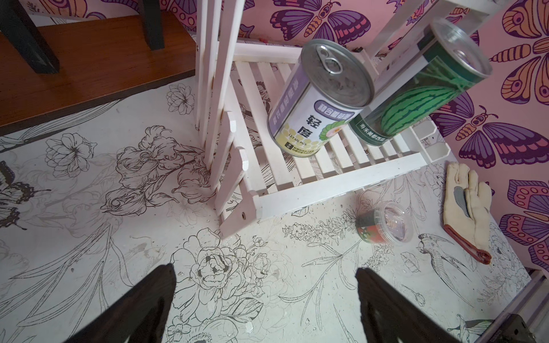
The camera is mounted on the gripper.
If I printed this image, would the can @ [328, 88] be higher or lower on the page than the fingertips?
In the image, the can @ [328, 88] appears higher than the fingertips.
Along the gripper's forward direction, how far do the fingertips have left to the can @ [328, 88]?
It's 0.104 m.
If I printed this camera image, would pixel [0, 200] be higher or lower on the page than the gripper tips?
Pixel [0, 200] is higher in the camera image.
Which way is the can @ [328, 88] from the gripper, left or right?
Right, no doubt.
